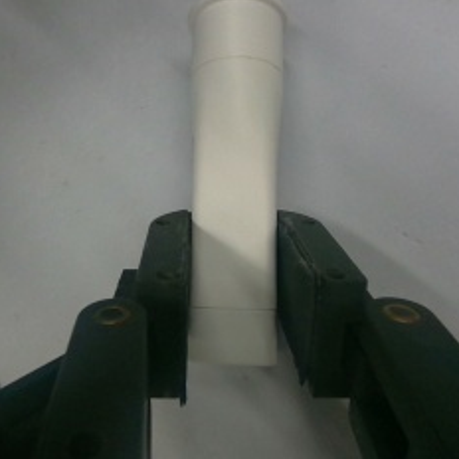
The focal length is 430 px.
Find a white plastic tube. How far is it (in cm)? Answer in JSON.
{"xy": [236, 171], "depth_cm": 8.4}
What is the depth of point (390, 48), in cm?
11.5
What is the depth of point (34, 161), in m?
0.137
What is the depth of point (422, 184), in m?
0.106
